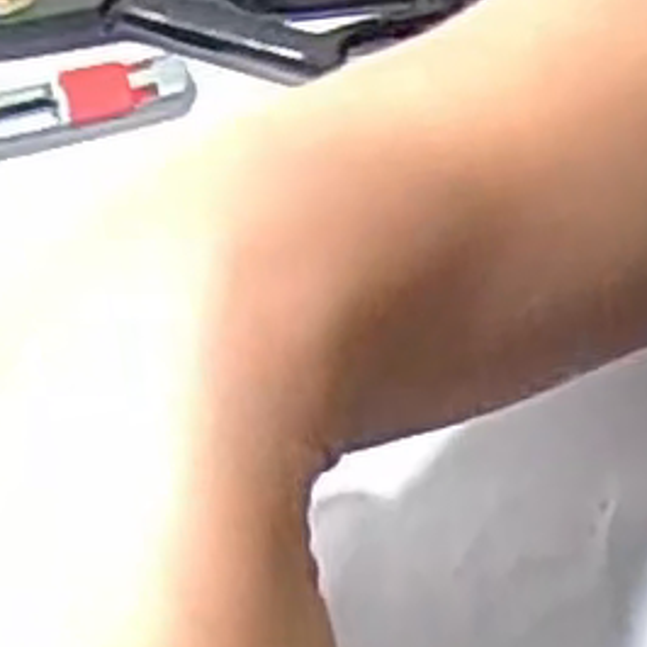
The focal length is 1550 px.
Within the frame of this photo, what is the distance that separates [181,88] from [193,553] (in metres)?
0.219

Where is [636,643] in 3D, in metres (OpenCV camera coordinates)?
(0.063, 0.064, 0.312)

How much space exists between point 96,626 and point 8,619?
12 mm

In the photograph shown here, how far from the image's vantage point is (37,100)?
1.210ft

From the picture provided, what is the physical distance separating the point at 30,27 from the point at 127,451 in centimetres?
22.6

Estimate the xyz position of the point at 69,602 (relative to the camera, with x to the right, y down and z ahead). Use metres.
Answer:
(-0.028, 0.031, 0.170)

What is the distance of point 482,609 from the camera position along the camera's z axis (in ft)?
1.030

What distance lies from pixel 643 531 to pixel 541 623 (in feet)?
0.095

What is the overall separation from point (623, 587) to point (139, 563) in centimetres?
17.1

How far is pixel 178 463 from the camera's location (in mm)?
171

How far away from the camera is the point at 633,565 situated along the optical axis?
318 millimetres

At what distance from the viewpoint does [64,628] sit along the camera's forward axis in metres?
0.169

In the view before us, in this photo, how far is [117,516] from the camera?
0.563ft

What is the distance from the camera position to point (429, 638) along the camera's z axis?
311 mm

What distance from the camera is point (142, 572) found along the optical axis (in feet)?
0.552

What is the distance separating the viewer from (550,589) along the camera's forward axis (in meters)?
0.316

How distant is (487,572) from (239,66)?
141 mm

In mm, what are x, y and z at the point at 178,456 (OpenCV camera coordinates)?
(-16, 15, 171)
